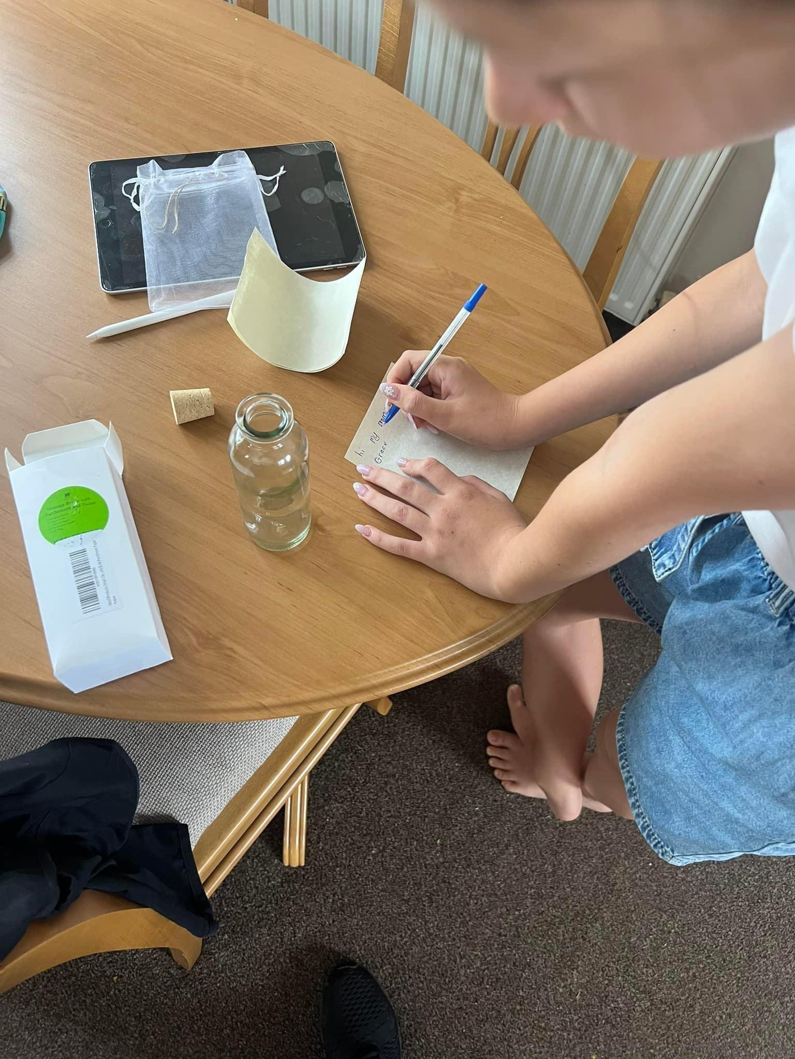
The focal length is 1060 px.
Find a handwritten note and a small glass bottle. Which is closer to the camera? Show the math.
Handwritten note: at (435, 446), depth ≈ 89.8 cm
Small glass bottle: at (271, 471), depth ≈ 80.2 cm
Comparison: 80.2 < 89.8
Closer: small glass bottle
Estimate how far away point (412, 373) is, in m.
0.895
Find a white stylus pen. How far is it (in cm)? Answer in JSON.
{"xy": [165, 315], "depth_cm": 90.6}
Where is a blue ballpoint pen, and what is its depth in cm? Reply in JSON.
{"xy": [440, 346], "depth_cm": 86.8}
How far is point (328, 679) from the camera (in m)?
0.788
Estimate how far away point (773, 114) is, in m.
0.536
